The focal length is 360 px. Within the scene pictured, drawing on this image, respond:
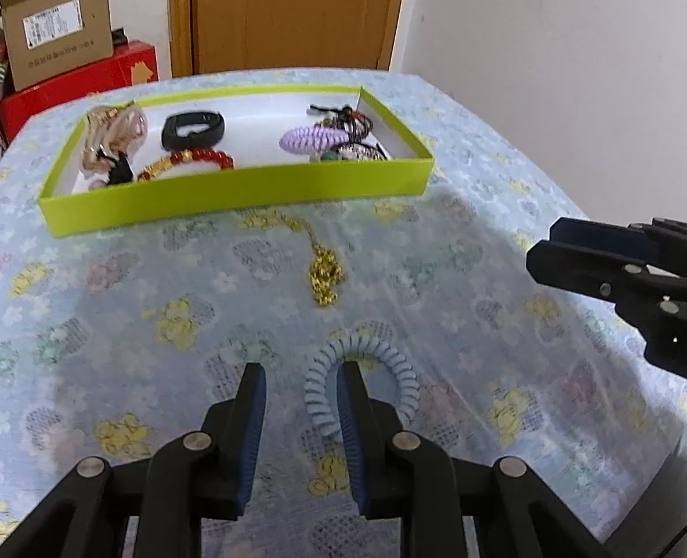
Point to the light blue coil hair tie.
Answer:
(405, 379)

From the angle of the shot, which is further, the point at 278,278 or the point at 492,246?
the point at 492,246

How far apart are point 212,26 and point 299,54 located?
13.39 inches

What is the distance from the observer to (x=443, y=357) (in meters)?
0.18

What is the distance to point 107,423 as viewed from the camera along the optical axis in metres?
0.12

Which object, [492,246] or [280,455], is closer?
[280,455]

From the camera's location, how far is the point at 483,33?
1.01 meters

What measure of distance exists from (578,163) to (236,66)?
3.807 feet

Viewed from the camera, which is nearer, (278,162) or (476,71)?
(278,162)

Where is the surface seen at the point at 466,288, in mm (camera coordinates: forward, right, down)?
(212, 76, 6)

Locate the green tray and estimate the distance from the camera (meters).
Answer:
(241, 189), 0.212 meters

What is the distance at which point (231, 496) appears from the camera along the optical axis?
63mm

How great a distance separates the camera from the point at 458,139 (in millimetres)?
359

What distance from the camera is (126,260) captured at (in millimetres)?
181

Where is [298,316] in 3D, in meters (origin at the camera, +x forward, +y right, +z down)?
(0.178, -0.023, 0.019)

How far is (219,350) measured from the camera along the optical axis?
15.7cm

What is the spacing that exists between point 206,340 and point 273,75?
39.6cm

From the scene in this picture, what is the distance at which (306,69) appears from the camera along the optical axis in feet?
1.46

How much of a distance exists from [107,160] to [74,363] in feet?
0.50

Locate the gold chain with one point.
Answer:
[324, 269]
